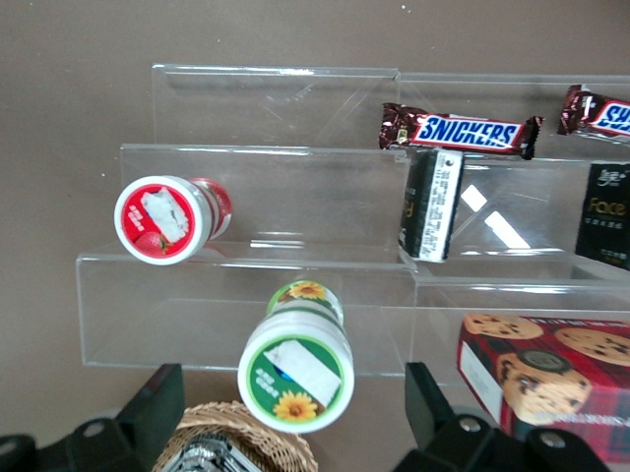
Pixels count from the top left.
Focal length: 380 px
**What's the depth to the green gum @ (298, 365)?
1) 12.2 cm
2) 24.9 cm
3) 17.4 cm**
3) 17.4 cm

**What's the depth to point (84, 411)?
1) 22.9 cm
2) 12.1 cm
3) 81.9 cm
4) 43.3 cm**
4) 43.3 cm

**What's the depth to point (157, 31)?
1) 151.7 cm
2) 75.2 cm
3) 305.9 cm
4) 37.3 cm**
4) 37.3 cm

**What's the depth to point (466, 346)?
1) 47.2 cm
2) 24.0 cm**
2) 24.0 cm

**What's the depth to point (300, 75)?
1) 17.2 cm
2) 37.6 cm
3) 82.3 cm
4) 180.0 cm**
2) 37.6 cm

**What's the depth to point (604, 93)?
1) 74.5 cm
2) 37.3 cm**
2) 37.3 cm

